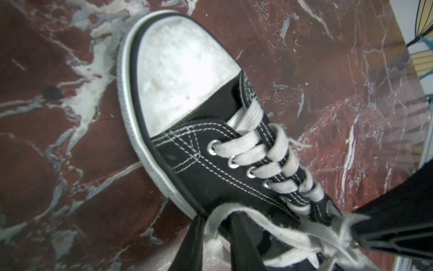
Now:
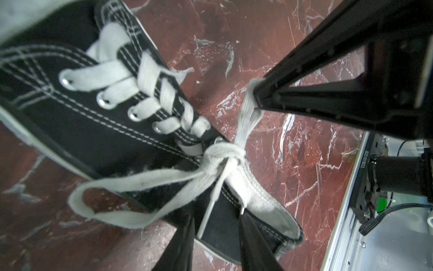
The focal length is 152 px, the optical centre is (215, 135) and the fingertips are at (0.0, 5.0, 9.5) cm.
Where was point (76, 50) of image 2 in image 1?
[224, 124]
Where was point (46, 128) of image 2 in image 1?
[190, 187]
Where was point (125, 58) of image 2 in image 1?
[262, 130]
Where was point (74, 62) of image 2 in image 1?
[221, 133]
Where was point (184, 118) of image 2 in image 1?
[305, 184]
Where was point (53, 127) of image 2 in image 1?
[193, 185]
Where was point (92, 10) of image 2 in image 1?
[235, 88]
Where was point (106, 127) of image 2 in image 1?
[228, 183]
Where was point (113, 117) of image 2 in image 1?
[235, 175]
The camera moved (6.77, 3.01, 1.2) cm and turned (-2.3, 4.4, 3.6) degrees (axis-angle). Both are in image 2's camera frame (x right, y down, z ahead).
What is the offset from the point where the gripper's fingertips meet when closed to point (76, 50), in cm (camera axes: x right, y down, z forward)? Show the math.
Match in image 1: (224, 124)
Lens distortion: small
With the camera's turn undone = (224, 124) rotated by (2.3, -4.4, -3.6) degrees = (211, 118)
Shift in x = 211 − 76 = 135 px
Pixels from centre = 211 − 215 = -4 px
Depth = (focal length × move right − pixels from centre × move ahead) / shift = (152 × 6.77 − (-4) × 1.2) / 135 = (1029.04 − (-4.8)) / 135 = 1033.84 / 135 = 7.7 cm
Right of the camera ≈ -7.1 cm
Down from the camera ≈ -4.0 cm
Offset = (right, down, depth) − fingertips = (-7.1, -4.0, 7.7) − (0.0, 5.0, 9.5) = (-7.1, -9.0, -1.8) cm
Between the fingers? no
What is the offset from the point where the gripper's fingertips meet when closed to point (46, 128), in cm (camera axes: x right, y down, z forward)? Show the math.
Match in image 1: (190, 187)
Lens distortion: small
With the camera's turn undone = (190, 187) rotated by (2.3, -4.4, -3.6) degrees = (181, 183)
Shift in x = 181 − 46 = 135 px
Pixels from centre = 181 − 215 = -34 px
Depth = (focal length × move right − pixels from centre × move ahead) / shift = (152 × 6.77 − (-34) × 1.2) / 135 = (1029.04 − (-40.8)) / 135 = 1069.84 / 135 = 7.9 cm
Right of the camera = (x − centre x) × depth / focal length = (46 − 215) × 7.9 / 152 = -8.8 cm
Down from the camera = (y − centre y) × depth / focal length = (128 − 135) × 7.9 / 152 = -0.4 cm
Offset = (right, down, depth) − fingertips = (-8.8, -0.4, 7.9) − (0.0, 5.0, 9.5) = (-8.8, -5.4, -1.6) cm
Between the fingers? no
